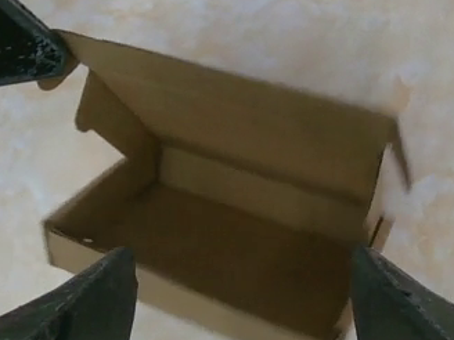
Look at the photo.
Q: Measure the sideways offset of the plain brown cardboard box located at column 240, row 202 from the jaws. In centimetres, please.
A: 0.5 left
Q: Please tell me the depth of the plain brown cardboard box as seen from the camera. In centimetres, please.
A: 27.5
